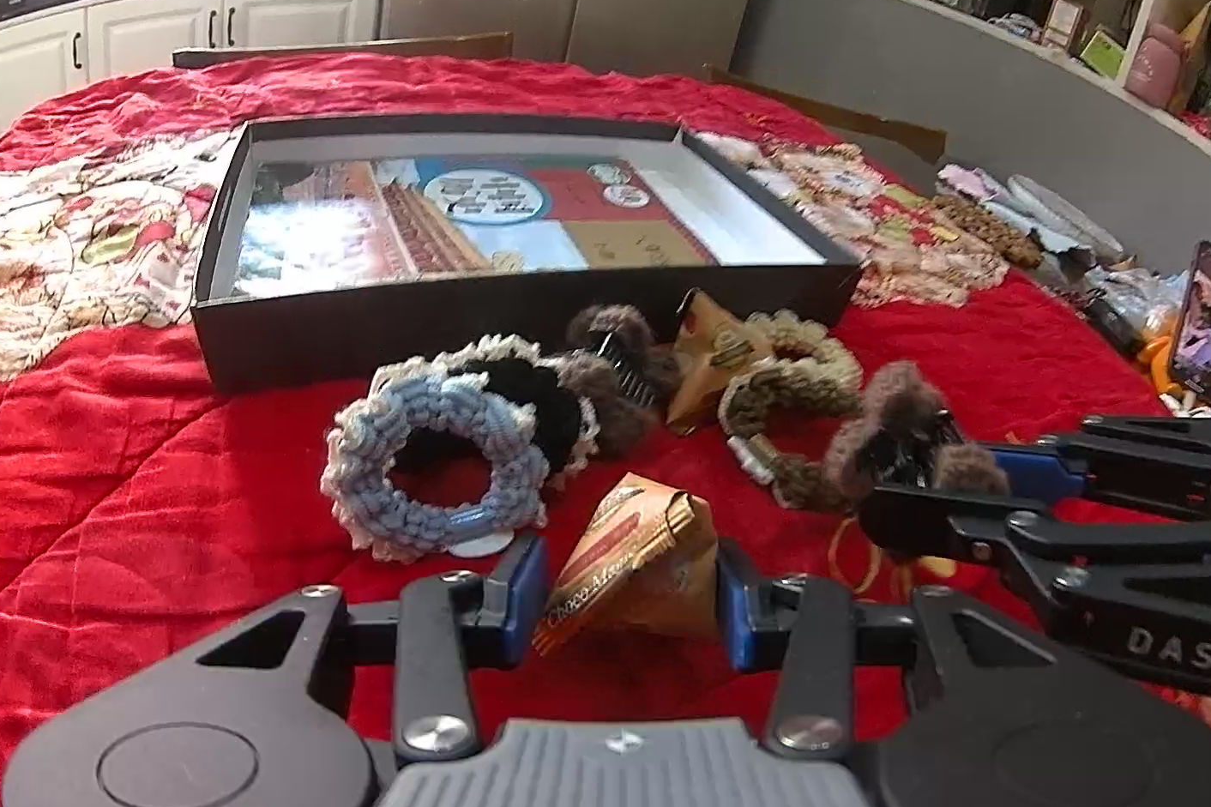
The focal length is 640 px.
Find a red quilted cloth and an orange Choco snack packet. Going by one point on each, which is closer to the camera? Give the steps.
Red quilted cloth: at (120, 492), depth ≈ 16.8 cm
Orange Choco snack packet: at (635, 576), depth ≈ 13.1 cm
Depths: 13.1 < 16.8
Closer: orange Choco snack packet
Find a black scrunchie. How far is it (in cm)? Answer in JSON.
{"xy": [528, 397], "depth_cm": 19.6}
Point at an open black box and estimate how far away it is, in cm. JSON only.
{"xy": [229, 332], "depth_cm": 19.9}
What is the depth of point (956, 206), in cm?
67.0
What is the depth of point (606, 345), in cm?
22.6
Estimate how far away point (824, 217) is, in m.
0.482
